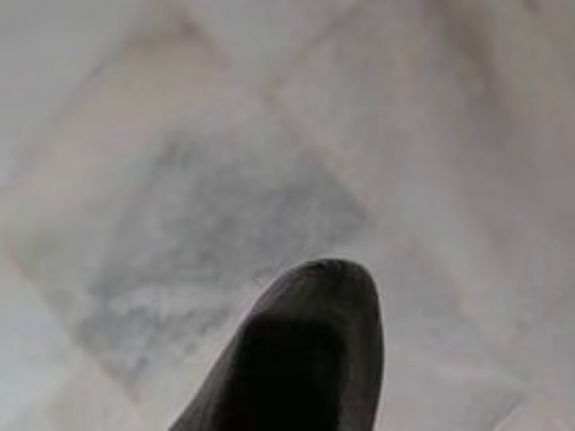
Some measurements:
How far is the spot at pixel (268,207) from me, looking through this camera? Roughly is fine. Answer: The spot at pixel (268,207) sits 28 in from the camera.
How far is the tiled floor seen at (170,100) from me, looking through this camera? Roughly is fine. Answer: The tiled floor seen at (170,100) sits 29 in from the camera.
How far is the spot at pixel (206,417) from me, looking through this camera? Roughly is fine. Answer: The spot at pixel (206,417) sits 3 in from the camera.
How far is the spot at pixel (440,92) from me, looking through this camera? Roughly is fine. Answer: The spot at pixel (440,92) sits 26 in from the camera.
